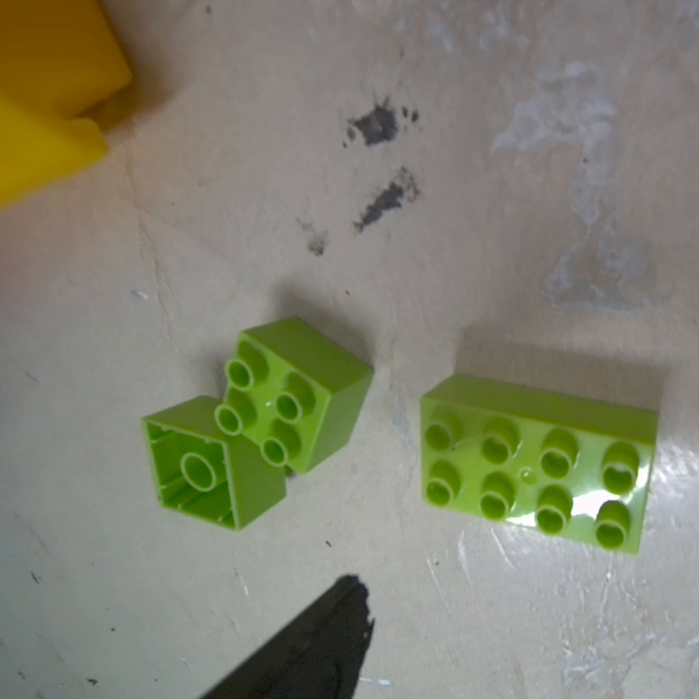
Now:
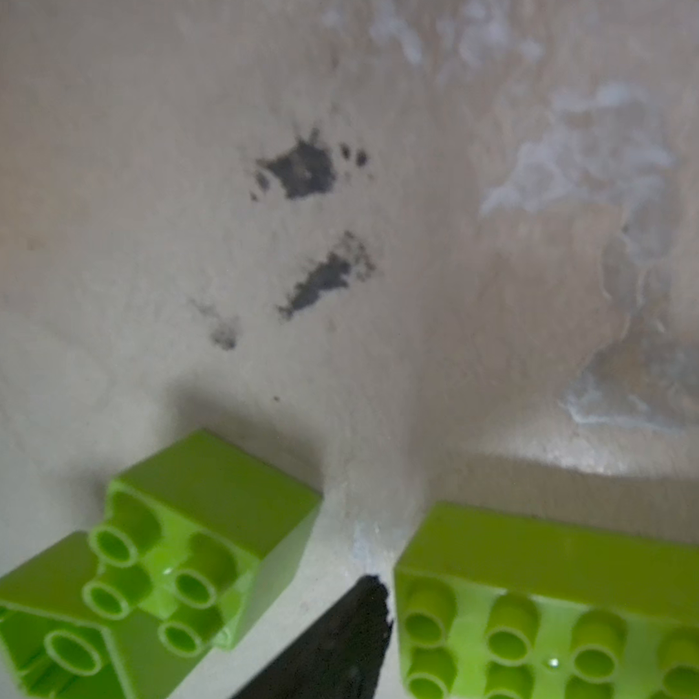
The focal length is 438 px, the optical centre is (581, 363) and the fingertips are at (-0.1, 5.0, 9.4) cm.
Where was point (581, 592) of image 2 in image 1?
[549, 417]
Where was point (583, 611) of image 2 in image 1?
[549, 429]
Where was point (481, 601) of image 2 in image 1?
[478, 424]
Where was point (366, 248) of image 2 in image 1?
[414, 179]
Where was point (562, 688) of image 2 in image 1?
[535, 499]
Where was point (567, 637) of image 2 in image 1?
[538, 451]
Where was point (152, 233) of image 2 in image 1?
[277, 172]
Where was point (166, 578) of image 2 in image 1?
[267, 408]
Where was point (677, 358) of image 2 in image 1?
[624, 255]
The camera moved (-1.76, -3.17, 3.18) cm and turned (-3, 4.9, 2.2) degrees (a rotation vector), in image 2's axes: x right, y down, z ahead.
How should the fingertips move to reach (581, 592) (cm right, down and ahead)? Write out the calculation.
In image 1: (549, 417)
Lens distortion: small
With the camera's turn undone = (549, 417) rotated by (3, -4.9, -2.2) degrees = (513, 396)
Disparity in y = 396 − 592 = -196 px
Pixels from centre = 396 − 363 = 33 px
Depth = (focal length × move down − pixels from centre × move ahead) / disparity = (438 × (-3.17) − 33 × 3.18) / (-196) = (-1388.46 − 104.94) / (-196) = -1493.4 / (-196) = 7.6 cm
Right of the camera ≈ 0.0 cm
Down from the camera ≈ 3.8 cm
From the fingertips = (right, down, depth) − fingertips = (0.0, 3.8, 7.6) − (-0.1, 5.0, 9.4) = (0.1, -1.2, -1.8) cm
Between the fingers? no
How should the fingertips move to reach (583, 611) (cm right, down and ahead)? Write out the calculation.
In image 1: (549, 429)
Lens distortion: small
With the camera's turn undone = (549, 429) rotated by (3, -4.9, -2.2) degrees = (513, 408)
Disparity in y = 408 − 611 = -203 px
Pixels from centre = 408 − 363 = 45 px
Depth = (focal length × move down − pixels from centre × move ahead) / disparity = (438 × (-3.17) − 45 × 3.18) / (-203) = (-1388.46 − 143.1) / (-203) = -1531.56 / (-203) = 7.5 cm
Right of the camera ≈ 0.0 cm
Down from the camera ≈ 4.0 cm
From the fingertips = (right, down, depth) − fingertips = (0.0, 4.0, 7.5) − (-0.1, 5.0, 9.4) = (0.1, -1.0, -1.9) cm
Between the fingers? maybe
